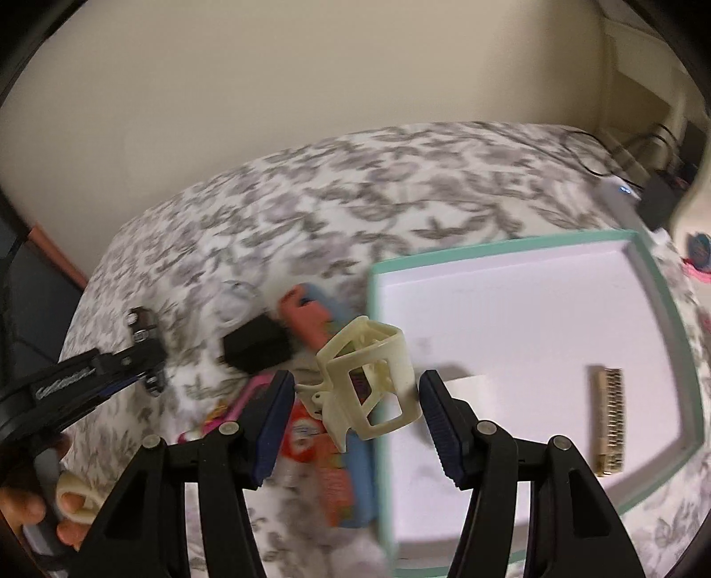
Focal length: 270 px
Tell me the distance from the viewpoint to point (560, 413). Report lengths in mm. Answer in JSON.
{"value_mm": 142}
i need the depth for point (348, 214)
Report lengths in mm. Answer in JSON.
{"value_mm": 296}
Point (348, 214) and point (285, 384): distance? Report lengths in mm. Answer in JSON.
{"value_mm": 237}
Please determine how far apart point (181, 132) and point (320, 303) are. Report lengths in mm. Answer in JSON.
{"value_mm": 546}
